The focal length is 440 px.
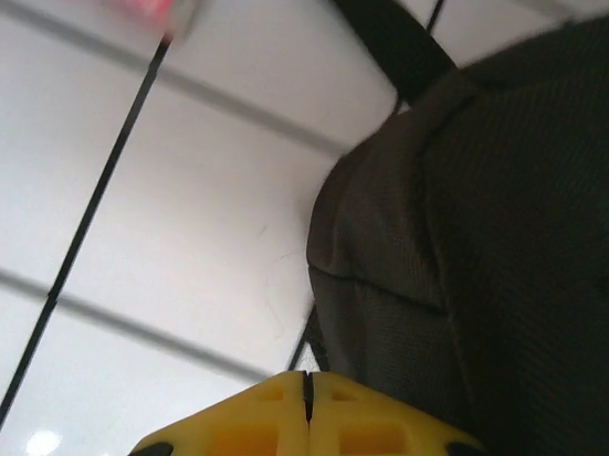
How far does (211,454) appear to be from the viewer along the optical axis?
0.064m

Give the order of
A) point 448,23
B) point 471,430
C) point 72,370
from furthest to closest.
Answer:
point 448,23
point 72,370
point 471,430

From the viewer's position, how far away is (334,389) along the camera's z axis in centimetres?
8.2

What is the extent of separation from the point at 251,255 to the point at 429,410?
0.375 feet

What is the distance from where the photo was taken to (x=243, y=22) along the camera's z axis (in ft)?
0.600

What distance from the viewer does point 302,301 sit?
182 mm

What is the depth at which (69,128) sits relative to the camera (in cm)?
17.3

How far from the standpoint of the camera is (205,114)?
180 mm

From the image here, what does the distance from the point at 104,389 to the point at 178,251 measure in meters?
0.062

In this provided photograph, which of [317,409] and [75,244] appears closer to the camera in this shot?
[317,409]

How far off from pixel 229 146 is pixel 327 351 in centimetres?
9.1

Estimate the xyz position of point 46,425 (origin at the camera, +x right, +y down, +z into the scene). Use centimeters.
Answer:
(-10.2, 7.8, 16.8)

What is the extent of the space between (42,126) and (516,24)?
207mm

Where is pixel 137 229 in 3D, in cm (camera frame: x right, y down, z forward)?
(-6.7, 0.0, 17.5)

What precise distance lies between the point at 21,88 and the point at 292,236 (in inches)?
4.84

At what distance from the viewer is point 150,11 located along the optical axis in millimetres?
179

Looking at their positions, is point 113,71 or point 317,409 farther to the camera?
point 113,71

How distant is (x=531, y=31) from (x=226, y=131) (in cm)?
14.4

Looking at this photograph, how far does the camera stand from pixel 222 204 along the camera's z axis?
179mm

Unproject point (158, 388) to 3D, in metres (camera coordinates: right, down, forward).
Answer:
(-0.059, 0.065, 0.174)

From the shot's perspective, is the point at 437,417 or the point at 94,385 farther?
the point at 94,385

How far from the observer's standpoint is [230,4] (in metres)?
0.183

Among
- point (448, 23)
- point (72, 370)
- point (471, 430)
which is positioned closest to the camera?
point (471, 430)
